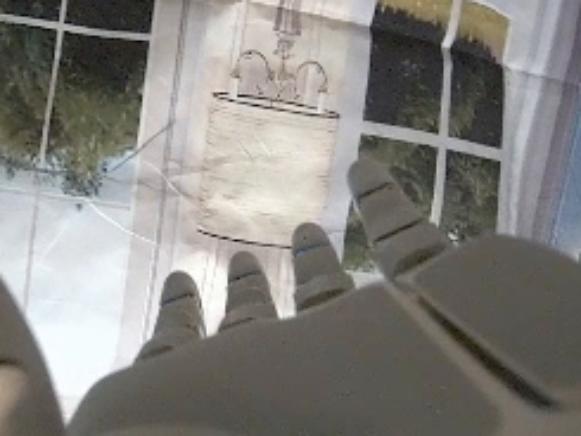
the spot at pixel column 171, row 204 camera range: 43cm
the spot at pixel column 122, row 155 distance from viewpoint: 41cm
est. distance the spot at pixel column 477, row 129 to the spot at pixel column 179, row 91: 29cm
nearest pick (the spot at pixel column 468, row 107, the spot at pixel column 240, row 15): the spot at pixel column 240, row 15
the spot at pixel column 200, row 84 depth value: 43cm
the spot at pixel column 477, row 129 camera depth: 55cm
